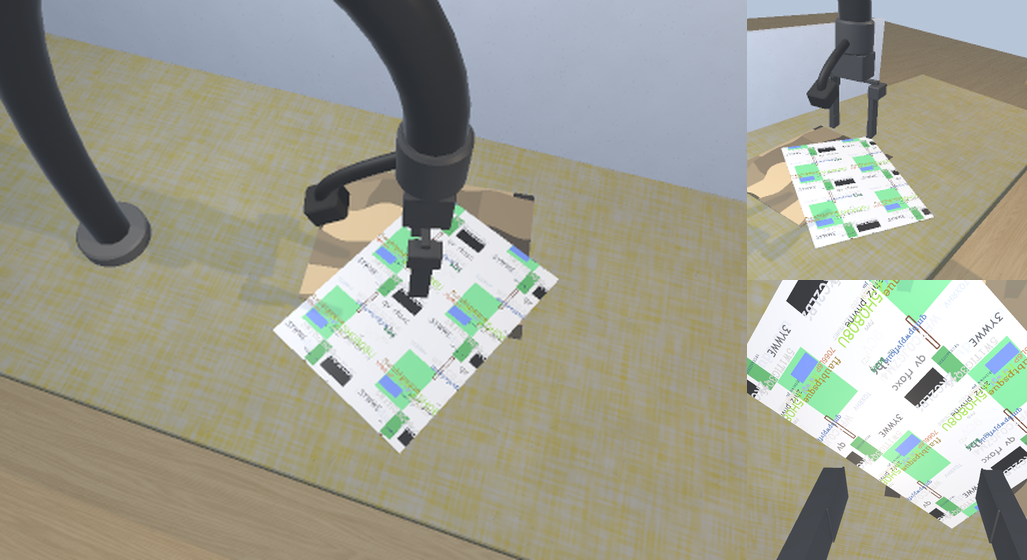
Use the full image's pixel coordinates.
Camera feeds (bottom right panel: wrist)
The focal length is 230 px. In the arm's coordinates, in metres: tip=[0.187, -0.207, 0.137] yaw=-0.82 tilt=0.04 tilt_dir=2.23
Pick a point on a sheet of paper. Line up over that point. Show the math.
Sheet of paper: at (912, 374)
Spot straight below the gripper: (916, 395)
Offset right in the picture ~ -0.005 m
Offset up in the picture ~ 0.020 m
Picture right, in the arm's axes = (cos(yaw), sin(yaw)) = (cos(-0.82), sin(-0.82)) = (0.682, -0.731)
Picture up, in the arm's axes = (-sin(yaw), cos(yaw)) = (0.731, 0.682)
Move = offset right * picture right + offset up * picture up = -0.005 * (0.682, -0.731) + 0.020 * (0.731, 0.682) = (0.011, 0.017) m
Target = tip + move = (0.187, -0.207) + (0.011, 0.017) = (0.198, -0.190) m
Distance to move = sqrt(0.011**2 + 0.017**2) = 0.02025 m
Lined up before moving (within 0.02 m)? 0.02025 >= 0.02, so no
